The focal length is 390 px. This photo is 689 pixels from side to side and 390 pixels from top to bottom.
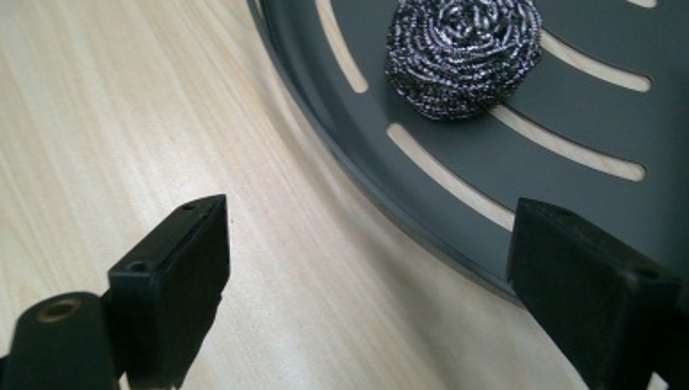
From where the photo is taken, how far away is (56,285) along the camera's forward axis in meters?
0.18

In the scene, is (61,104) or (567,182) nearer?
(567,182)

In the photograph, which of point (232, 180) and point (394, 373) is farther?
point (232, 180)

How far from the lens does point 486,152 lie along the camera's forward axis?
0.565 ft

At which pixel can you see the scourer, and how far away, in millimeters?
(465, 43), 141 millimeters

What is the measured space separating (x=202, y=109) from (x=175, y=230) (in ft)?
0.43

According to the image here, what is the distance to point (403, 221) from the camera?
0.16 m

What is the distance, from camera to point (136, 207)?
0.19 m

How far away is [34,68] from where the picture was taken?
209mm

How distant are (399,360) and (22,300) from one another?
18.6 cm

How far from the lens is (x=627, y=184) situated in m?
0.16

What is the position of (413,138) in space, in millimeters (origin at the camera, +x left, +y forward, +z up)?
(-31, 177, 26)

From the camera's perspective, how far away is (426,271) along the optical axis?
16.8 cm

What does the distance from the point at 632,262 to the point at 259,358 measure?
0.15m

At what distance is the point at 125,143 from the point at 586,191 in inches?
8.59

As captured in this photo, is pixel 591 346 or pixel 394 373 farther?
pixel 394 373

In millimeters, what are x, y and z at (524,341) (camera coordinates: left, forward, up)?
(-73, 160, -59)

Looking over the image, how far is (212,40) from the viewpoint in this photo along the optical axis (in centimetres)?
20.0
